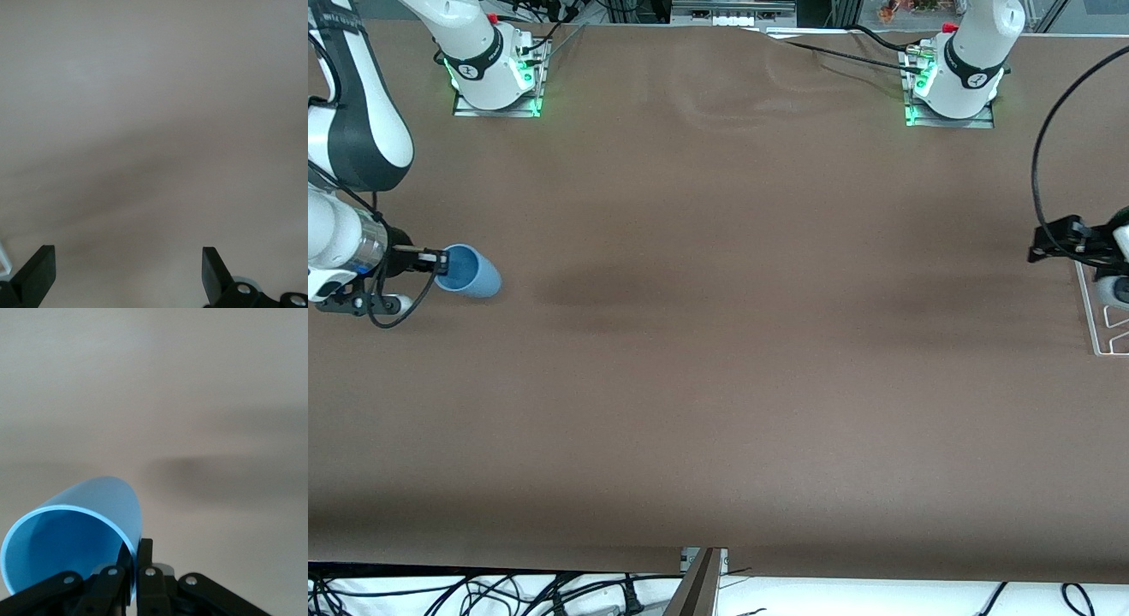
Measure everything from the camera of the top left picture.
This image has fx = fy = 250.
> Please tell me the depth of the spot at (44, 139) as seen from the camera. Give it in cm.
Close to 48.0 centimetres.
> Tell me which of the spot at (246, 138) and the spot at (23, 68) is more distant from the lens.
The spot at (246, 138) is further.
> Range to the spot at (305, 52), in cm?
Roughly 54.9 centimetres.
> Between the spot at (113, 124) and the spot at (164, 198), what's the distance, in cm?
That's roughly 19.9 centimetres.
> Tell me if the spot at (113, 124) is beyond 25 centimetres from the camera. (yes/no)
yes
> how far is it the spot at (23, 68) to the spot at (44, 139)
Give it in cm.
approx 13.4 centimetres
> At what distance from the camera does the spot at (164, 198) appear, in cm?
Approximately 55.9 centimetres.
